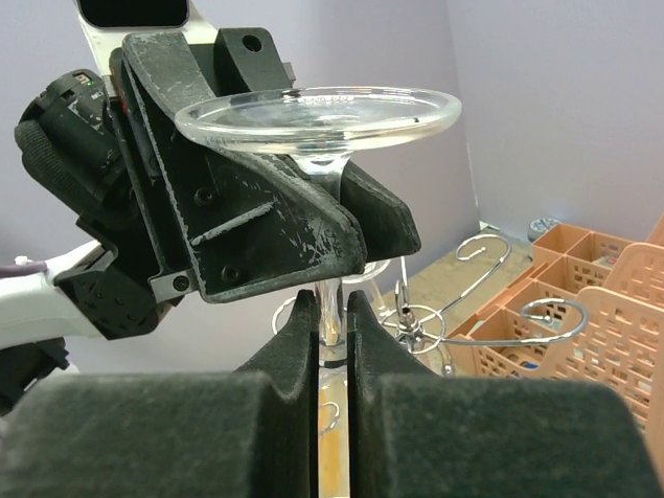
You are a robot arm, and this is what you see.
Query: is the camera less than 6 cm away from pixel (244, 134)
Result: No
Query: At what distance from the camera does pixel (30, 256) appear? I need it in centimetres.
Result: Roughly 65.3 cm
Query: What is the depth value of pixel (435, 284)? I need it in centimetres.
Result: Roughly 86.9 cm
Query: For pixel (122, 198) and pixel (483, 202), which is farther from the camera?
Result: Pixel (483, 202)
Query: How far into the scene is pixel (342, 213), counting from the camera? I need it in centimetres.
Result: Roughly 10.1 cm
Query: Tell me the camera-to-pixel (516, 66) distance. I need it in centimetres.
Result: Roughly 71.6 cm
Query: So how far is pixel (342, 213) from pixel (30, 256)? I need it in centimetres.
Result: Roughly 73.3 cm
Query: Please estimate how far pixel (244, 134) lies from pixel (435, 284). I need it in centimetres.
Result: Roughly 82.8 cm
